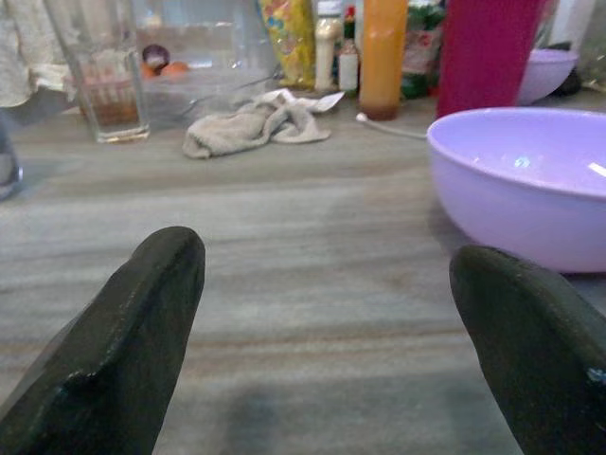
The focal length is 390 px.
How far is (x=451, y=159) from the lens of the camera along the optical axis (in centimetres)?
17.6

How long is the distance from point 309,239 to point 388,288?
62 mm

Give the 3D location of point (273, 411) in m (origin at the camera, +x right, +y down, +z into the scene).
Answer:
(-0.012, 0.066, 0.136)

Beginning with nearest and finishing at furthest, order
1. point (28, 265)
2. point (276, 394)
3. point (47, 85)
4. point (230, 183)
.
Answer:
point (276, 394)
point (28, 265)
point (230, 183)
point (47, 85)

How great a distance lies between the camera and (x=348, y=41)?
1.809 ft

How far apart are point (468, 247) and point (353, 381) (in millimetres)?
77

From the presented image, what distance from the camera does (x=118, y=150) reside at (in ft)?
1.30

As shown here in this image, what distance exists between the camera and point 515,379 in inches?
2.94

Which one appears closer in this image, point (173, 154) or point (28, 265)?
point (28, 265)

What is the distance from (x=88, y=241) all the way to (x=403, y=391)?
204 millimetres

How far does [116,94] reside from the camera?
16.33 inches

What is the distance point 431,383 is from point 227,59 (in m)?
0.59

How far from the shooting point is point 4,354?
16.2cm

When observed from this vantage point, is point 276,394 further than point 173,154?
No

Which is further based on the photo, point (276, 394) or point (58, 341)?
point (276, 394)

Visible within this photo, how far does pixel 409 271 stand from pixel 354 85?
427mm

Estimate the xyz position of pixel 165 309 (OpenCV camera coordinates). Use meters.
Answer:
(-0.027, 0.016, 0.074)

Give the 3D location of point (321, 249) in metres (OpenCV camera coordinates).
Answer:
(0.008, 0.013, 0.222)

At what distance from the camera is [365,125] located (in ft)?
1.48

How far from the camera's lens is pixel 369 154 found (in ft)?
1.19

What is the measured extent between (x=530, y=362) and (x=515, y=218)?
0.11m

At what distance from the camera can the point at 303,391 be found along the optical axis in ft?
0.47

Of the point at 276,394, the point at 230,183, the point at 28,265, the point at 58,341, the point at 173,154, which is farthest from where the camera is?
the point at 173,154
